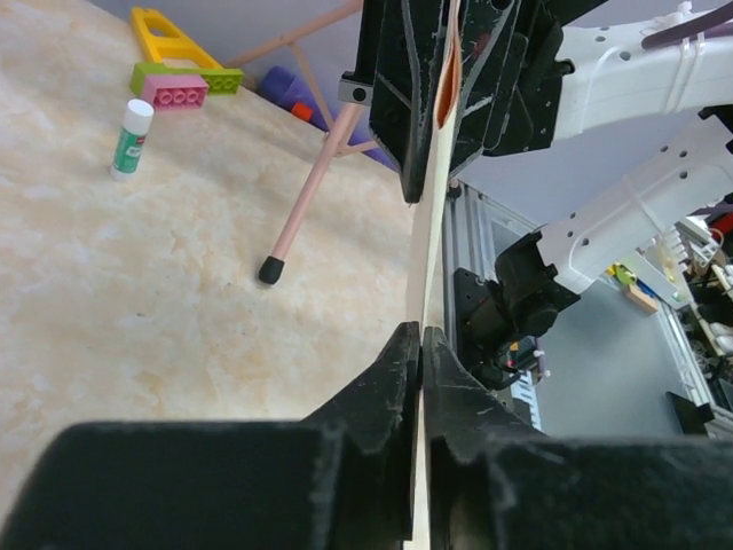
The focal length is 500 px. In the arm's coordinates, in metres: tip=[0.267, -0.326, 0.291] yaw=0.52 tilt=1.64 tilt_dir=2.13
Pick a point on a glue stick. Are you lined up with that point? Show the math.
Glue stick: pixel (138, 115)
Where the gripper would land if it went straight down: below the image
Gap right in the image ≈ -0.162 m
Gap up in the image ≈ 0.291 m
Image right, in the arm's axes = (cos(yaw), sin(yaw)) = (cos(0.52), sin(0.52)) = (0.868, 0.497)
Image up, in the arm's axes = (-sin(yaw), cos(yaw)) = (-0.497, 0.868)
Move = gap right × image right + gap up × image up = -0.162 × (0.868, 0.497) + 0.291 × (-0.497, 0.868) = (-0.285, 0.172) m
Target = tip + move = (0.267, -0.326) + (-0.285, 0.172) = (-0.018, -0.154) m
Distance to move = √((-0.285)² + 0.172²) = 0.333 m
Lined up (within 0.02 m)? 0.333 ≥ 0.02, so no
